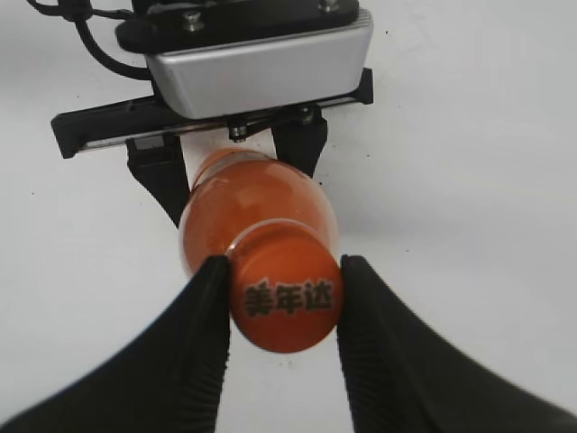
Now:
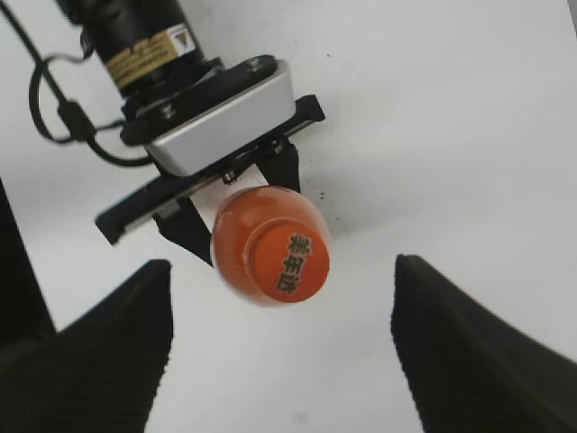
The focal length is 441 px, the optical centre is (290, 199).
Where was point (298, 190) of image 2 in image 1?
[311, 176]
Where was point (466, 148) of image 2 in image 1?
[490, 187]
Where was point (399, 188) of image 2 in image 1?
[406, 204]
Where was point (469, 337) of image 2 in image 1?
on the gripper
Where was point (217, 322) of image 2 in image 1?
[161, 278]
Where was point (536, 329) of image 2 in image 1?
hidden
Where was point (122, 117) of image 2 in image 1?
[128, 8]
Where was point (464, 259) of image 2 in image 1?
[442, 300]
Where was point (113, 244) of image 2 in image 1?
[65, 156]
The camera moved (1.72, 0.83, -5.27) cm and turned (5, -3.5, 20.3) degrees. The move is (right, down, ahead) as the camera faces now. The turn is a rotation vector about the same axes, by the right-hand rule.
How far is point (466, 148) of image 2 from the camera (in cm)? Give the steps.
Match in image 1: (490, 187)
Lens distortion: small
Without the rotation = (490, 187) rotated by (-5, 3.5, -20.3) degrees = (511, 150)
Shift in x = 511 − 466 = 45 px
Pixels from centre = 511 − 290 = 221 px
Depth = (focal length × move right − pixels from centre × move ahead) / shift = (441 × 1.72 − 221 × (-5.27)) / 45 = (758.52 − (-1164.67)) / 45 = 1923.19 / 45 = 42.7 cm
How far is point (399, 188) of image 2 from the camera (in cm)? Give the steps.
Match in image 1: (406, 204)
Lens distortion: small
Without the rotation = (406, 204) rotated by (-5, 3.5, -20.3) degrees = (436, 196)
Shift in x = 436 − 399 = 37 px
Pixels from centre = 436 − 290 = 146 px
Depth = (focal length × move right − pixels from centre × move ahead) / shift = (441 × 1.72 − 146 × (-5.27)) / 37 = (758.52 − (-769.42)) / 37 = 1527.94 / 37 = 41.3 cm
